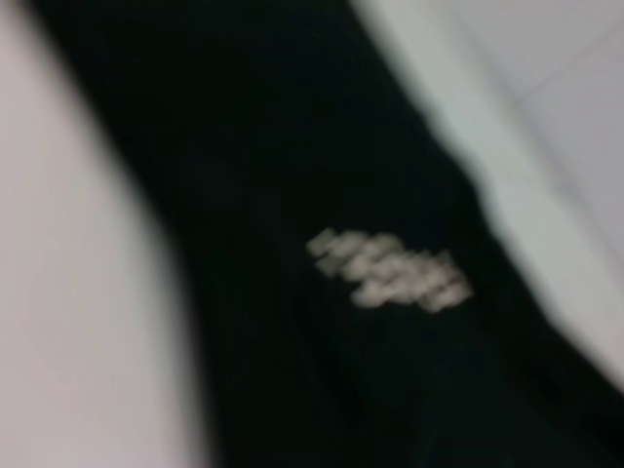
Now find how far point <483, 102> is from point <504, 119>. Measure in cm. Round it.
That's roughly 5 cm.
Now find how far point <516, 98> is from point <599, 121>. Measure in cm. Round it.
That's roughly 14 cm.
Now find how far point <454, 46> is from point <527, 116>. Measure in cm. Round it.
That's roughly 19 cm.
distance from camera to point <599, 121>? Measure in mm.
Point <599, 121> sits about 925 mm away.
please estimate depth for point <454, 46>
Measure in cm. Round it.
Around 107 cm.
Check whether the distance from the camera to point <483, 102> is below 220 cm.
Yes
